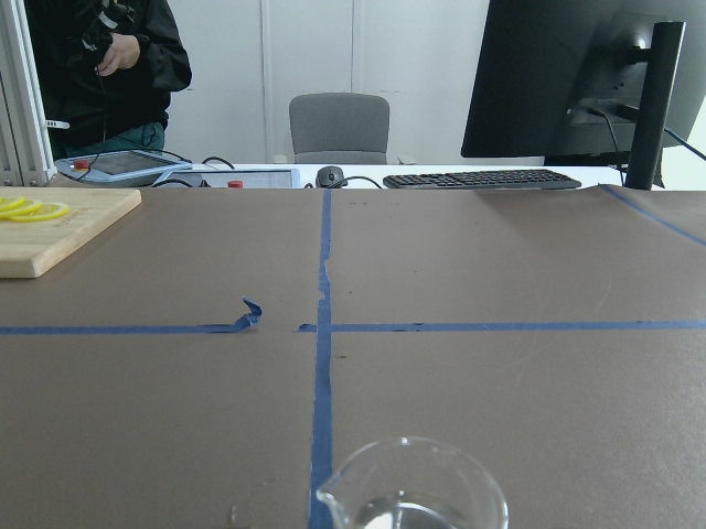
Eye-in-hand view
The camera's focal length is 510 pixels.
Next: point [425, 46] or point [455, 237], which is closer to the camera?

point [455, 237]

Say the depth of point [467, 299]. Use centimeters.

40.7

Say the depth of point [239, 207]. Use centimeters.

62.9

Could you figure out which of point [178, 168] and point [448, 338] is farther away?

point [178, 168]

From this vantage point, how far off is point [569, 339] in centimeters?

35.1

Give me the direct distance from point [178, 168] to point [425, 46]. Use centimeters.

169.9

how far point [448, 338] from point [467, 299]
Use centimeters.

6.8

